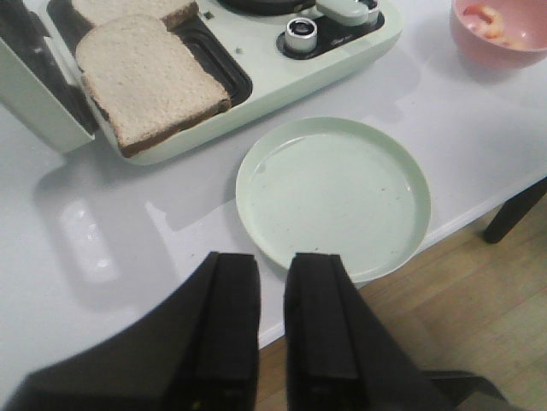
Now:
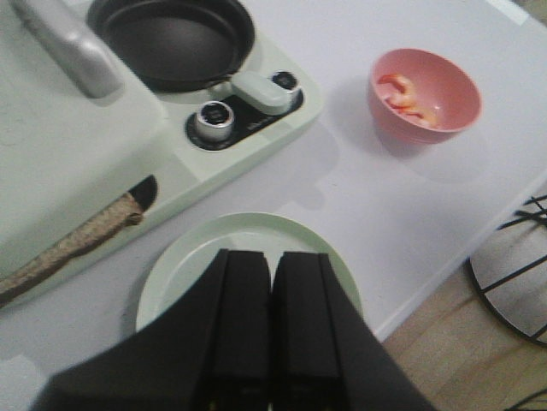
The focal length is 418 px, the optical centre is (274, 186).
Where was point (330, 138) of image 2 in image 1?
[411, 65]
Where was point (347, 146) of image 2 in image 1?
[428, 72]
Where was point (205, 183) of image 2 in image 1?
[291, 87]
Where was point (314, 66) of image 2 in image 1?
[399, 3]
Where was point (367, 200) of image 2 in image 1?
[445, 118]
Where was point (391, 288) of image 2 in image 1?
[463, 192]
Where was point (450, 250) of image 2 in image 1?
[530, 165]
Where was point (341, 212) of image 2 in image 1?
[417, 127]
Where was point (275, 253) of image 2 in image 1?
[351, 155]
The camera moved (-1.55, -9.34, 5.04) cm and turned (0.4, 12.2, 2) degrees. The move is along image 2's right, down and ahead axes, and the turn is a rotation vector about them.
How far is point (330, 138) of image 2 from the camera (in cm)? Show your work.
Match in image 1: (411, 65)
Lens distortion: small
Without the rotation = (411, 65) rotated by (-0.4, -12.2, -2) degrees = (313, 70)
Shift in y = 70 − 138 = -68 px
Pixels from centre = 70 − 186 = -116 px
Depth = (focal length × move down − pixels from centre × move ahead) ÷ shift = (418 × (-9.34) − (-116) × 5.04) ÷ (-68) = (-3904.12 − (-584.64)) ÷ (-68) = -3319.48 ÷ (-68) = 48.8 cm
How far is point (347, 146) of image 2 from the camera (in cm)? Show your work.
Match in image 1: (428, 72)
Lens distortion: small
Without the rotation = (428, 72) rotated by (-0.4, -12.2, -2) degrees = (329, 77)
Shift in y = 77 − 146 = -69 px
Pixels from centre = 77 − 186 = -109 px
Depth = (focal length × move down − pixels from centre × move ahead) ÷ shift = (418 × (-9.34) − (-109) × 5.04) ÷ (-69) = (-3904.12 − (-549.36)) ÷ (-69) = -3354.76 ÷ (-69) = 48.6 cm
